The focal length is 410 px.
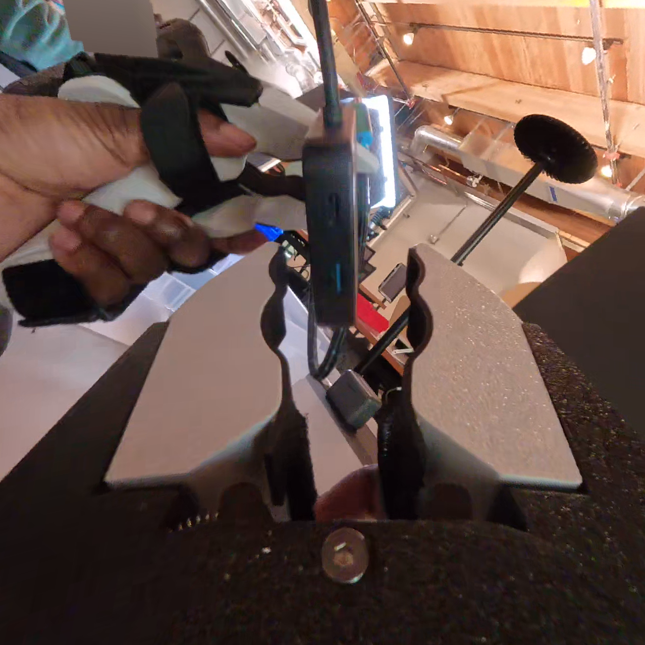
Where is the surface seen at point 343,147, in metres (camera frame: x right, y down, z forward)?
(0.006, -0.046, 0.100)

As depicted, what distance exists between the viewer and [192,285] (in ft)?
1.364

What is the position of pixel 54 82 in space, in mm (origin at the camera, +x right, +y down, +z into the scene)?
(-120, -110, 180)

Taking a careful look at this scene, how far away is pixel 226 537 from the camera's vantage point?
56 mm

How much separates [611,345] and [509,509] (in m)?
0.565

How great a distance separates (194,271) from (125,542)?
0.149 metres

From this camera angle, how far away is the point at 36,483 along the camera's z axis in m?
0.068

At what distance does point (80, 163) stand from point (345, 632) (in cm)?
16.7

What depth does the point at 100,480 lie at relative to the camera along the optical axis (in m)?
0.068

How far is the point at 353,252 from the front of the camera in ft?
0.374

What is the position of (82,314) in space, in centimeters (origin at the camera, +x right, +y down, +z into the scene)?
(-9.2, -0.5, 16.5)

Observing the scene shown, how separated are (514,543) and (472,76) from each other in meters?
5.164

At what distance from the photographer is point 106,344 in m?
0.358

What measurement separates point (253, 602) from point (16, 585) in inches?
1.21

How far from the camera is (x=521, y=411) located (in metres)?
0.074

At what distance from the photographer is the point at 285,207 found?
0.201 metres

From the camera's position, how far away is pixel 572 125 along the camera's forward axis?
314.0 cm
